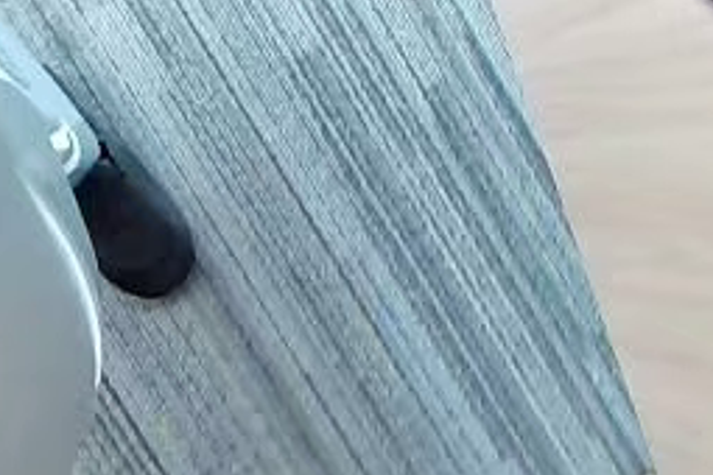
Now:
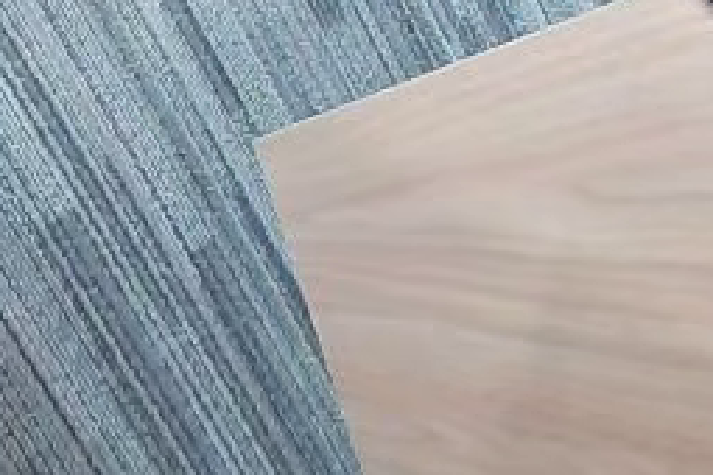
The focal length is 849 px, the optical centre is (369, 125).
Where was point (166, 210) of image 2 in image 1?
[400, 49]
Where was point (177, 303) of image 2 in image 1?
[413, 136]
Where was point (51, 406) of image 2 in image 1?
[307, 221]
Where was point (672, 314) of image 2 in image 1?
out of view
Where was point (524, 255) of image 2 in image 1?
out of view
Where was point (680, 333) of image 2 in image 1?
out of view
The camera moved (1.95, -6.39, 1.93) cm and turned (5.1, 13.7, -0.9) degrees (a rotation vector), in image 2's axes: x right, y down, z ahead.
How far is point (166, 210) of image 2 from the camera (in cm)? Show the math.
Same point in image 1: (400, 49)
Lens distortion: small
With the camera's turn undone = (400, 49) rotated by (-5.1, -13.7, 0.9) degrees = (195, 123)
Disparity in y = 123 - 210 = -87 px
Pixels from centre = 123 - 125 = -2 px
Depth = (focal length * move down - pixels from centre * move ahead) / disparity = (849 * (-6.39) - (-2) * 1.93) / (-87) = (-5425.11 - (-3.86)) / (-87) = -5421.25 / (-87) = 62.3 cm
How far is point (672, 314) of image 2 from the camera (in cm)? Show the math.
Same point in image 1: out of view, so can't triangulate
Depth ~ 33.8 cm
